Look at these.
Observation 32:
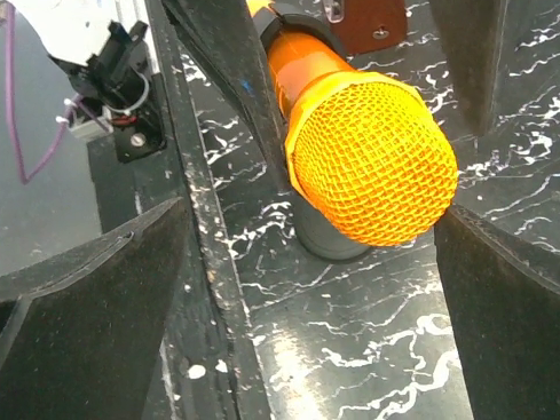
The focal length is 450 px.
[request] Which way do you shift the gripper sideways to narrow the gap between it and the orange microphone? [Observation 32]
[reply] right
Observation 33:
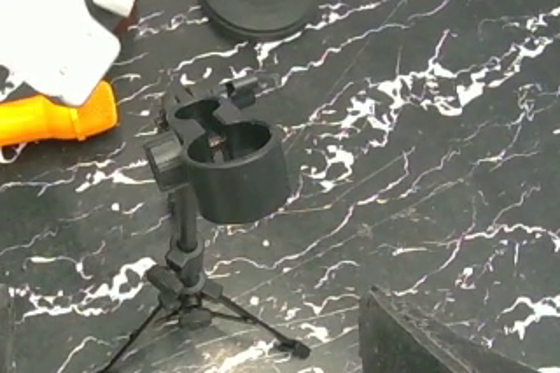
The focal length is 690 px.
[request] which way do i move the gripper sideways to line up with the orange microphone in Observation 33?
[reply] left
